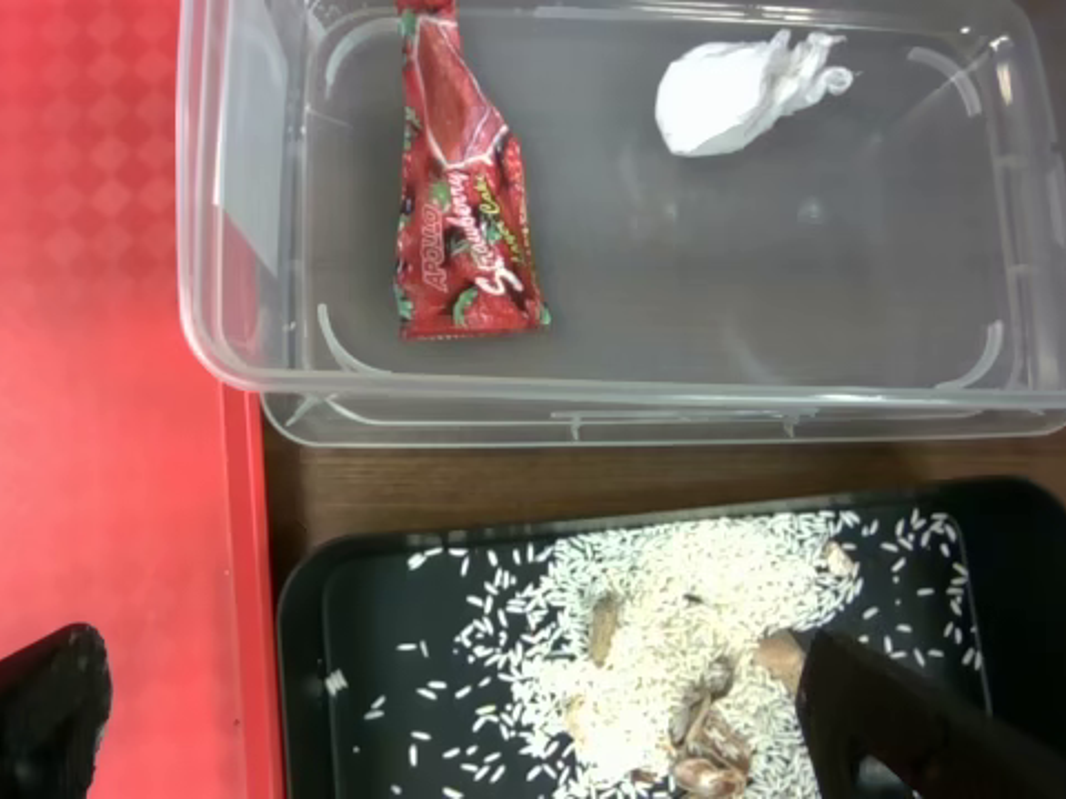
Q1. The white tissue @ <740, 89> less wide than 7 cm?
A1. yep

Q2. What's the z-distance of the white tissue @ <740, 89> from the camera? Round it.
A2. 26 cm

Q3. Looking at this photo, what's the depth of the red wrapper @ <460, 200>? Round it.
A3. 27 cm

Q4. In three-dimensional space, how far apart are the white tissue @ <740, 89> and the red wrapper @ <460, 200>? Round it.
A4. 11 cm

